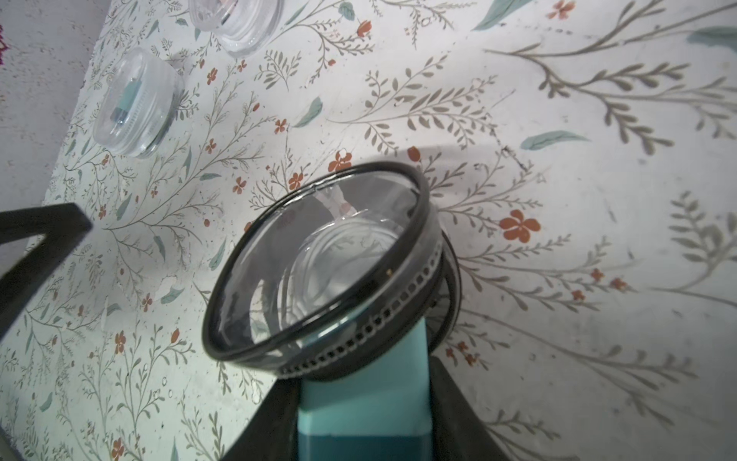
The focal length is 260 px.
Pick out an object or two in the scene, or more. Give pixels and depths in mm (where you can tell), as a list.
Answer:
- open clear case (319,259)
- teal cube charger (362,398): 73 mm

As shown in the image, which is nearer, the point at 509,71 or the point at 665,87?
the point at 665,87

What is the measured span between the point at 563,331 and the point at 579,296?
0.046 feet

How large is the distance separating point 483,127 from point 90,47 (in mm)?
777

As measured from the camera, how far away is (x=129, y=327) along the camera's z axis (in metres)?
0.232

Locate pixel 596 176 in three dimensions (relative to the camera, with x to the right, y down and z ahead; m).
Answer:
(0.096, -0.019, 0.106)

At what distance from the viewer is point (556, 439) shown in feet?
0.310

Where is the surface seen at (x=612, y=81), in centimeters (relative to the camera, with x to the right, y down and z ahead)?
(10.7, -5.8, 11.1)

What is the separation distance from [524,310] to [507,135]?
7.6 centimetres

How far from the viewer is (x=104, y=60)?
0.429 meters

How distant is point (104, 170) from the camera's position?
33.2cm

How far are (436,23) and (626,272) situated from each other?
0.506 ft

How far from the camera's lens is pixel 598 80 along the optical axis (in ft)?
0.371

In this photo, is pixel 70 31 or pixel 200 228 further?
pixel 70 31

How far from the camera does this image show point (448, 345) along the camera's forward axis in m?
0.116

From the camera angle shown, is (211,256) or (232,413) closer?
(232,413)

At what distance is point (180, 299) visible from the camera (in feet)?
0.682

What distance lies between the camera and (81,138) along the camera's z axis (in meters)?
0.399
